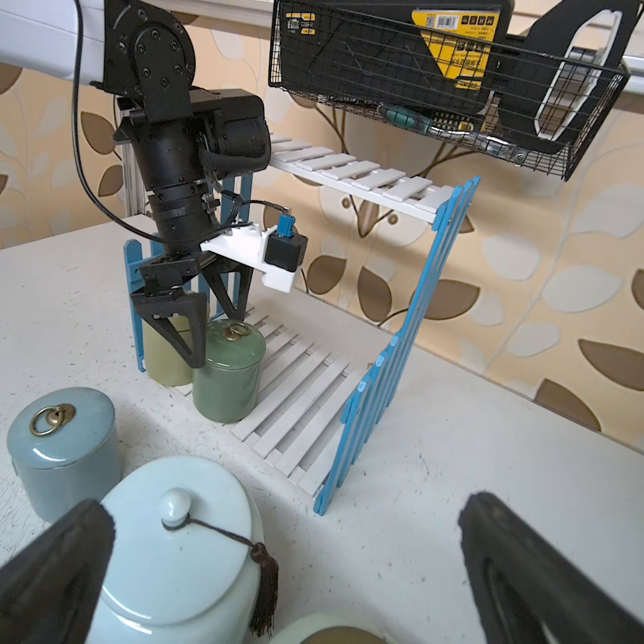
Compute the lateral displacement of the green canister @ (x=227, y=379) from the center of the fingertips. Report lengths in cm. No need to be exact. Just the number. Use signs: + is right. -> -6
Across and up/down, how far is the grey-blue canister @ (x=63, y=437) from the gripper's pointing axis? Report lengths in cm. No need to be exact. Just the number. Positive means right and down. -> -18, 13
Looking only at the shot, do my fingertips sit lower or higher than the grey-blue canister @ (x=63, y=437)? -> Lower
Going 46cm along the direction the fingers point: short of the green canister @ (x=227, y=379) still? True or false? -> False
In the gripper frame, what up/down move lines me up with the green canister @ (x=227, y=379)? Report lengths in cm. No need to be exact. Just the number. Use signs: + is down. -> 14
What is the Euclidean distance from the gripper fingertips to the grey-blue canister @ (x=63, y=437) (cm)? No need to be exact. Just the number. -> 27
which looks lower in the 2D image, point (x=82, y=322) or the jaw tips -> The jaw tips
